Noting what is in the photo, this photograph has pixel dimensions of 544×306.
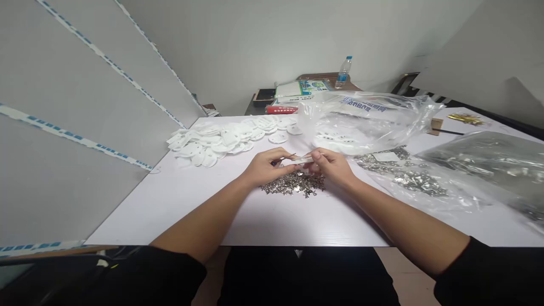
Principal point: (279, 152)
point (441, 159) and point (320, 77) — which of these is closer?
point (441, 159)

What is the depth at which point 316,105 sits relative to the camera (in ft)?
1.002

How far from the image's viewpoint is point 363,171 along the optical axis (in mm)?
355

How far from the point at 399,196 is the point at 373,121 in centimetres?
31.2

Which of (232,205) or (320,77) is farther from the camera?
(320,77)

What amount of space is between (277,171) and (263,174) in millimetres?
29

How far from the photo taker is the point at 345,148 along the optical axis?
1.257ft

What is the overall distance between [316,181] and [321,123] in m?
0.311

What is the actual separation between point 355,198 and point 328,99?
0.401 m

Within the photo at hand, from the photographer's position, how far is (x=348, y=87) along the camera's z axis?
993 mm

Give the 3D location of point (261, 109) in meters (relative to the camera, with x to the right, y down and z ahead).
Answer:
(-0.126, -0.389, 0.914)

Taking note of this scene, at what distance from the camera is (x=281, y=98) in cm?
85.9

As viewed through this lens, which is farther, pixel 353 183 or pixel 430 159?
pixel 430 159

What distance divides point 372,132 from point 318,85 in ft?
2.509

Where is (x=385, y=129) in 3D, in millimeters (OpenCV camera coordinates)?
(331, -97, 420)

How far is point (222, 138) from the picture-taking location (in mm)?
434

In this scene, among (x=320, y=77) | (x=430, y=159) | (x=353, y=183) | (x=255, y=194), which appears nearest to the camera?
(x=353, y=183)

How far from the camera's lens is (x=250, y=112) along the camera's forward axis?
2.946ft

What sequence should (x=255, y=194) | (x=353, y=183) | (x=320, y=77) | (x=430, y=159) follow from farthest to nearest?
(x=320, y=77)
(x=430, y=159)
(x=255, y=194)
(x=353, y=183)

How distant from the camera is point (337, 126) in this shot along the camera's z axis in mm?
495

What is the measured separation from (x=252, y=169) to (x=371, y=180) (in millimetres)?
298

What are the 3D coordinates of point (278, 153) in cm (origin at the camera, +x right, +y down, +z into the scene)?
(-0.3, 0.4, 26.2)

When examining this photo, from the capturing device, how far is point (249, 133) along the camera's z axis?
17.65 inches
